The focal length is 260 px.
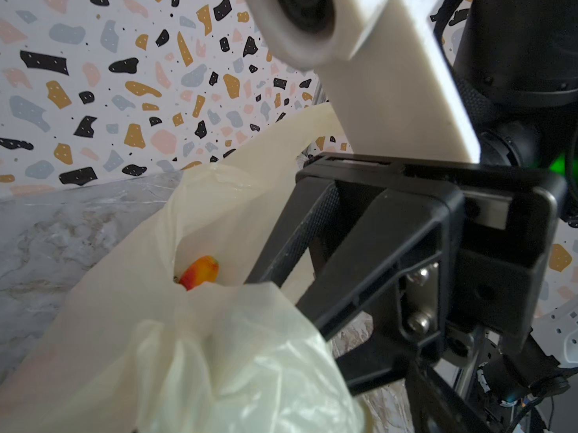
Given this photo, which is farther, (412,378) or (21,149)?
(21,149)

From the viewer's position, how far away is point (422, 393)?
0.249 feet

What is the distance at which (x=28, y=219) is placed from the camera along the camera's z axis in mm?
460

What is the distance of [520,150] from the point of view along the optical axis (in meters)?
0.122

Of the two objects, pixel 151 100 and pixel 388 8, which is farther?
pixel 151 100

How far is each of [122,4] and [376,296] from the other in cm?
59.2

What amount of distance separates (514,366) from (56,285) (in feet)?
2.277

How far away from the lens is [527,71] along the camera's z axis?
0.105 metres

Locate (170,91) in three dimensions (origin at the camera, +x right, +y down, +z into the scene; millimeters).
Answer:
(-245, -245, 584)

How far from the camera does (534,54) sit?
0.332 feet

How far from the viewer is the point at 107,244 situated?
0.464m

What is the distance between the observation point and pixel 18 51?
41.6 cm

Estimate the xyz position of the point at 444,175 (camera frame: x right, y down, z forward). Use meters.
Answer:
(0.052, -0.013, 0.084)

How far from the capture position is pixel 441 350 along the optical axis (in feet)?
0.309

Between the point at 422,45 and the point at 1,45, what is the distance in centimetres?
57.1

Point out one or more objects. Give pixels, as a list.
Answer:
- red-yellow fruit (200, 271)
- bag (229, 371)

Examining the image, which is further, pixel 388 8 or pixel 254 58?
pixel 254 58
